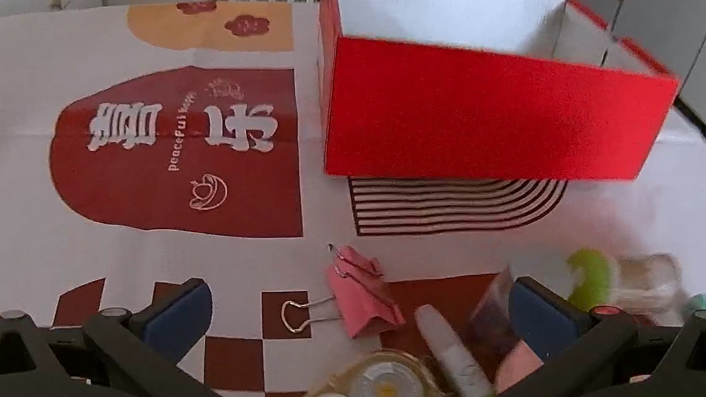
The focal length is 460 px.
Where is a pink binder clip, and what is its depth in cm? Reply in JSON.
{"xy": [366, 295], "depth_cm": 26.0}
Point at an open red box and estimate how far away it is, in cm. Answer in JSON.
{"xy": [489, 107], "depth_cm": 30.3}
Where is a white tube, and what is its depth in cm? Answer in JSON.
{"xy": [452, 351], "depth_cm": 24.0}
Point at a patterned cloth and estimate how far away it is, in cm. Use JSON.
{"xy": [57, 192], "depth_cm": 29.7}
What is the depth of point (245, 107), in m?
0.396
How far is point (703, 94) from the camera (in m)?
1.788
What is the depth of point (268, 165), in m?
0.353
